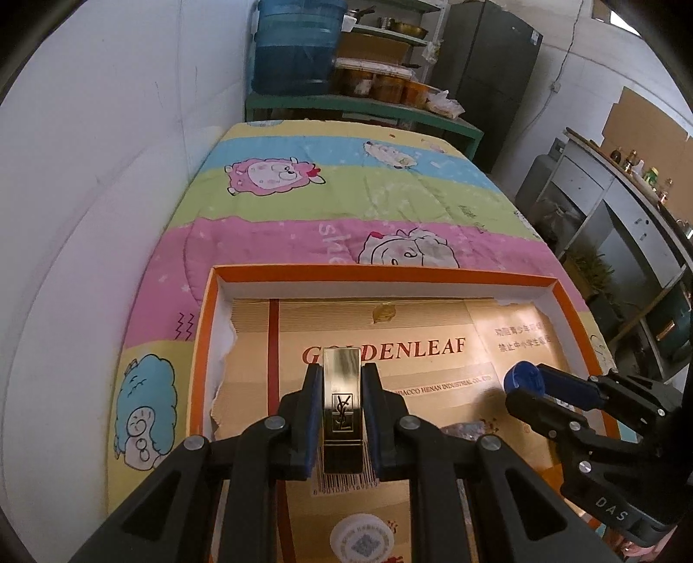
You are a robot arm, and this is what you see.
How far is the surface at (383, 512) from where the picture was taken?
10.3 cm.
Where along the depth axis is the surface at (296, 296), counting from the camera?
It's 17.4 cm away.
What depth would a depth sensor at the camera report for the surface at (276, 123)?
It's 43.1 cm away.
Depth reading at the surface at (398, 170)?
Roughly 34.2 cm.
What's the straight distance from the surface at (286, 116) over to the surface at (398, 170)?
About 62.4 cm apart.
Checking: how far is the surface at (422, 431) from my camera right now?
The surface at (422, 431) sits about 7.3 cm away.
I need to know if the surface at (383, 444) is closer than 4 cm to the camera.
Nope
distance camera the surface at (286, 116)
Estimated at 71.1 cm.
